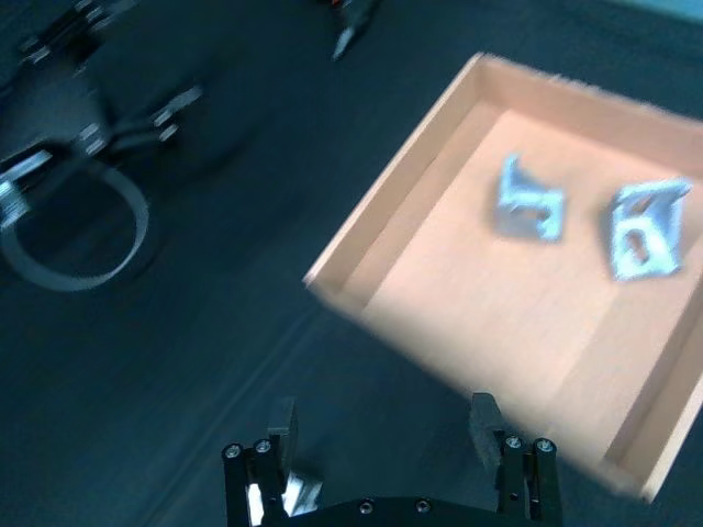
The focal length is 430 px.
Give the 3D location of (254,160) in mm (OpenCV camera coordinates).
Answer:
(-79, -85, 354)

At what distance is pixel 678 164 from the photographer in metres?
0.275

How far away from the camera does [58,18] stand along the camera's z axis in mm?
264

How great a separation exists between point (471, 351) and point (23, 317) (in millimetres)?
337

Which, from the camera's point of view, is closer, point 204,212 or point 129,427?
point 129,427

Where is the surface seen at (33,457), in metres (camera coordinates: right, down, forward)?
(-0.214, 0.130, 0.289)

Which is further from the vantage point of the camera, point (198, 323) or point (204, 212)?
point (204, 212)

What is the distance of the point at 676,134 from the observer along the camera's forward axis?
0.260m

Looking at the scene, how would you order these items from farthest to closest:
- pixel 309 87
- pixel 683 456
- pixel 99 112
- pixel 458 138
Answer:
pixel 309 87 > pixel 458 138 > pixel 99 112 > pixel 683 456

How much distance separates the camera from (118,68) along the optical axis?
0.436 m

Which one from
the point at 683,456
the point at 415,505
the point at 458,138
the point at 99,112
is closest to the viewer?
the point at 415,505

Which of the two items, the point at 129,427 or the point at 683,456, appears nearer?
the point at 683,456

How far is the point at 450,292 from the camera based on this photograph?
0.277 meters

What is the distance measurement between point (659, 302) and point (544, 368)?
3.08 inches

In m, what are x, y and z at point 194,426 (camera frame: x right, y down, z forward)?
(-0.100, 0.104, 0.276)

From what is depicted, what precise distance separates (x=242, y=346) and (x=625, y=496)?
234 millimetres

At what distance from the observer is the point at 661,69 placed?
0.314 metres

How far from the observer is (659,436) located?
20.1 centimetres

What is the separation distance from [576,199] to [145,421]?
0.321m

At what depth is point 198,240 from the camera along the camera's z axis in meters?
0.332

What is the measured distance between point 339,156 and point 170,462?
0.245 metres

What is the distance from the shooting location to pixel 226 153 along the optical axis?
0.363 metres

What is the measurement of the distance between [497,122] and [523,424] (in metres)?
0.213
